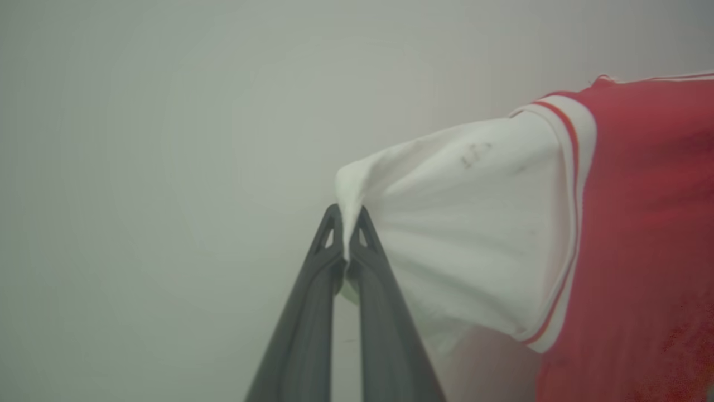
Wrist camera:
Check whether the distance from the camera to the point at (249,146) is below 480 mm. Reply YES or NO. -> YES
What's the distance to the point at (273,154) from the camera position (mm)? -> 297
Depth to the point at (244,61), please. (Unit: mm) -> 273
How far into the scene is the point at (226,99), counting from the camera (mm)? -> 273
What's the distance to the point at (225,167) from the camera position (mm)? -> 282
